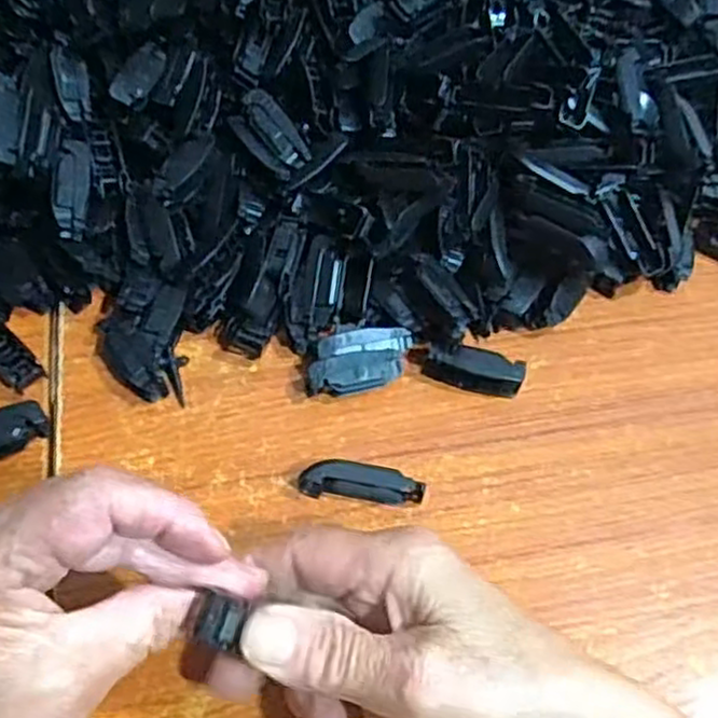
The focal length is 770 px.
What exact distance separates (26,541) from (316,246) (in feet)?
0.71

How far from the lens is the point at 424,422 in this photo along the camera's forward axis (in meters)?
0.38

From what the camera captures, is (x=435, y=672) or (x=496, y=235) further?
(x=496, y=235)

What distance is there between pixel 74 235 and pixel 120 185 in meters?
0.04

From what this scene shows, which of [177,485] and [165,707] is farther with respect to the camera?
[177,485]

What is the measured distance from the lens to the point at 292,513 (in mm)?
345

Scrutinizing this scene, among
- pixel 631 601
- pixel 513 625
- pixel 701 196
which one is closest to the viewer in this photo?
pixel 513 625

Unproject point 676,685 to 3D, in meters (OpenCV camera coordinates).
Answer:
(0.130, 0.133, 0.313)

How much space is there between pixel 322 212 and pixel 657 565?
239mm

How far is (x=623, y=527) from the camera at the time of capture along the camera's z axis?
351mm

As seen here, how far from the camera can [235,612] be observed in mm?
246

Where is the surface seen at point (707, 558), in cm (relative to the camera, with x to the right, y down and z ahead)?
(15.7, 9.0, 34.5)

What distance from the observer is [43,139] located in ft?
1.27

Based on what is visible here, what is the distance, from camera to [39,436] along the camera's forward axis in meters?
0.36

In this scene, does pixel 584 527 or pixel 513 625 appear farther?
pixel 584 527

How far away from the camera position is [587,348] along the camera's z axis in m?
0.41

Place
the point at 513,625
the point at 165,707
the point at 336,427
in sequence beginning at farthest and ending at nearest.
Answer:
1. the point at 336,427
2. the point at 165,707
3. the point at 513,625

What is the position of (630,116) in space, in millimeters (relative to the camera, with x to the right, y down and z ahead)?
(150, -134, 425)

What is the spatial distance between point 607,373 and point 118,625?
0.27m

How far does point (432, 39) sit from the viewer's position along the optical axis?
1.457 feet

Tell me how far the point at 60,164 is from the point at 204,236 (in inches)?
3.07

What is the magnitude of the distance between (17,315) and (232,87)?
0.17 m

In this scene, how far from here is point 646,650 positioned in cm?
32.0
